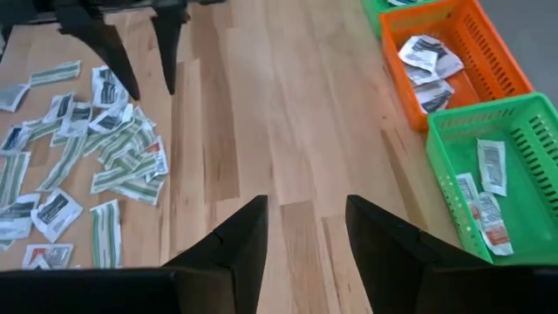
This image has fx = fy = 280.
### Up or down in the image: which way must the orange basket at <484, 44> move to reach the green basket at <523, 144>?
down

### which way should the gripper go, right or left, to line up with the green basket at <523, 144>?
right

### Does the claw lie to the right of the orange basket at <484, 44> here?
No

